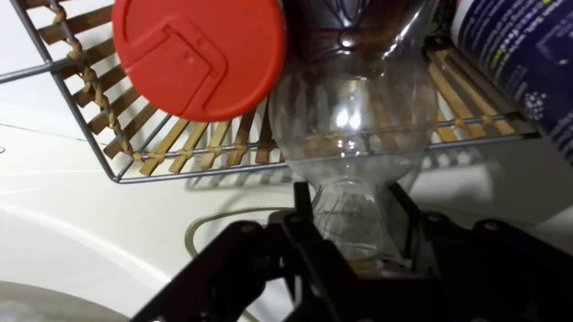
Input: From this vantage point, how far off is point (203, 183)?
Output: 304 mm
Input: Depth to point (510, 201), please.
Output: 347 mm
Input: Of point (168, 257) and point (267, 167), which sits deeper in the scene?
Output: Point (168, 257)
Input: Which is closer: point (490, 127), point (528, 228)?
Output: Point (490, 127)
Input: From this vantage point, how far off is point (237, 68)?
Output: 130 mm
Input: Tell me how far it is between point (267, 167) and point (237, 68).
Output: 86 mm
